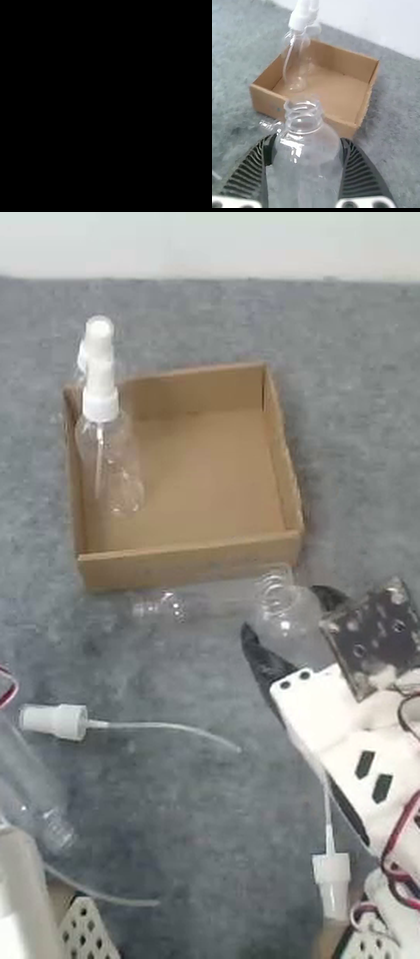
Tell me the distance between pixel (363, 130) and pixel (229, 88). I need it in cm.
Answer: about 22.8cm
How long would a straight line from pixel (337, 24) to pixel (299, 22) be? I need it in cm.
Answer: about 26.2cm
How much distance separates the camera from pixel (410, 117)? I need it in cm.
Answer: about 32.4cm
camera to pixel (337, 24) distance pls
I need it in cm.
Answer: about 48.5cm
